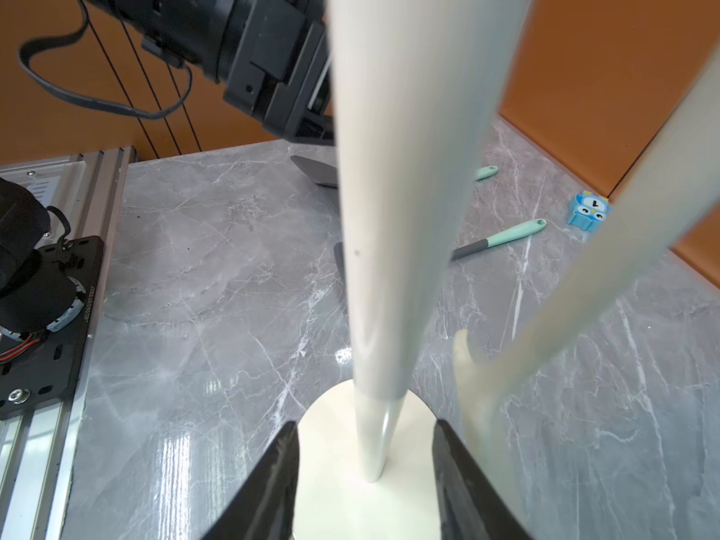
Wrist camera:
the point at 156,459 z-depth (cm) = 25.7
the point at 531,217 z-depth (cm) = 44.8
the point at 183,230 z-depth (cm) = 41.2
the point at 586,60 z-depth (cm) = 48.5
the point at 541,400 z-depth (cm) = 29.0
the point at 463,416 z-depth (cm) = 27.7
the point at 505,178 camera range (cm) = 50.2
